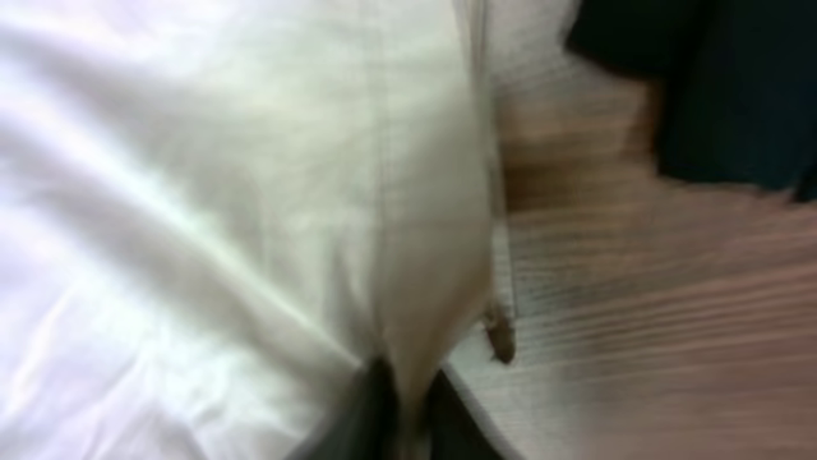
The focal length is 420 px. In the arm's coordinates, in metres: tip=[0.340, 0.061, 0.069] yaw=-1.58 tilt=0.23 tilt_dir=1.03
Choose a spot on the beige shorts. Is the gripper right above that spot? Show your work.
Beige shorts: pixel (420, 254)
Spot straight below the gripper: (443, 260)
Gap right in the image ≈ -0.009 m
Gap up in the image ≈ 0.002 m
Image right, in the arm's axes = (cos(yaw), sin(yaw)) = (cos(-1.58), sin(-1.58)) = (-0.009, -1.000)
Image up, in the arm's axes = (-sin(yaw), cos(yaw)) = (1.000, -0.009)
Move = gap right × image right + gap up × image up = -0.009 × (-0.009, -1.000) + 0.002 × (1.000, -0.009) = (0.002, 0.009) m
New position = tip + move = (0.340, 0.061) + (0.002, 0.009) = (0.342, 0.070) m
Distance to move = √(0.002² + 0.009²) = 0.009 m
Lined up (within 0.02 m)? 0.009 < 0.02, so yes
